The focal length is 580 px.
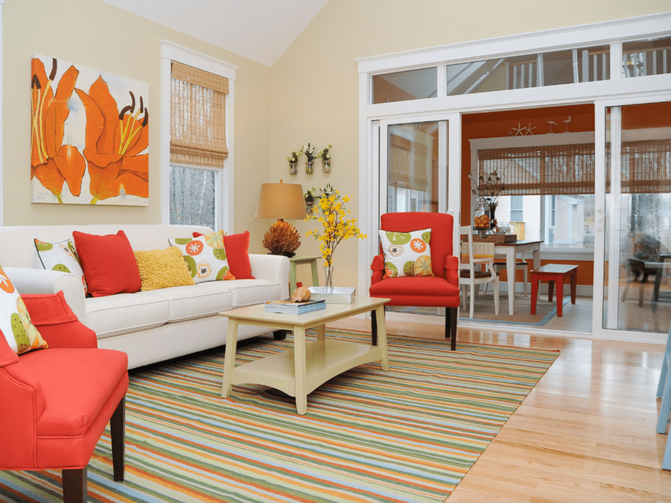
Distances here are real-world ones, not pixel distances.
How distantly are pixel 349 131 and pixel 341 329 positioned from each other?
2.01 meters

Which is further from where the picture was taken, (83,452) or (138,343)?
(138,343)

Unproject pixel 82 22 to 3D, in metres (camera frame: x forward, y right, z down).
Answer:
(4.16, -1.83, -1.65)

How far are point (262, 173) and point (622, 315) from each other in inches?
143

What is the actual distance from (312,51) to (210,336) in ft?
11.2

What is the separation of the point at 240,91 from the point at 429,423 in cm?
413

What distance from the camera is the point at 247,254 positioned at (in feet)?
15.0

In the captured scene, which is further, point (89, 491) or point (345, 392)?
point (345, 392)

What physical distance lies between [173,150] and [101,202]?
93 centimetres

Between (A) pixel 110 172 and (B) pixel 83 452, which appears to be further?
(A) pixel 110 172

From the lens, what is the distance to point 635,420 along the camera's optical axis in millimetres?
2686

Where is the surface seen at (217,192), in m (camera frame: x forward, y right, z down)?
(5.58, -1.14, -0.57)

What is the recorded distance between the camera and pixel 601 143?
15.4 feet

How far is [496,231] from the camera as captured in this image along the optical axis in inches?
293

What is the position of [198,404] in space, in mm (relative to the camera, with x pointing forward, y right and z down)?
(2926, -695, 773)

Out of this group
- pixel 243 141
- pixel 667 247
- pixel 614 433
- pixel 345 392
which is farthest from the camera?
pixel 243 141

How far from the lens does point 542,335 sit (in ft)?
16.1

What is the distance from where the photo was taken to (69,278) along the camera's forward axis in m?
2.79

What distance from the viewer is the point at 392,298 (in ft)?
14.3

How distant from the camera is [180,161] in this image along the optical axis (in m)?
5.09

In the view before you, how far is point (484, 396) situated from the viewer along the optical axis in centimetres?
308

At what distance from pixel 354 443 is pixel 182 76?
3.77 meters

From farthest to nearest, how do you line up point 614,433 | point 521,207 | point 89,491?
point 521,207
point 614,433
point 89,491
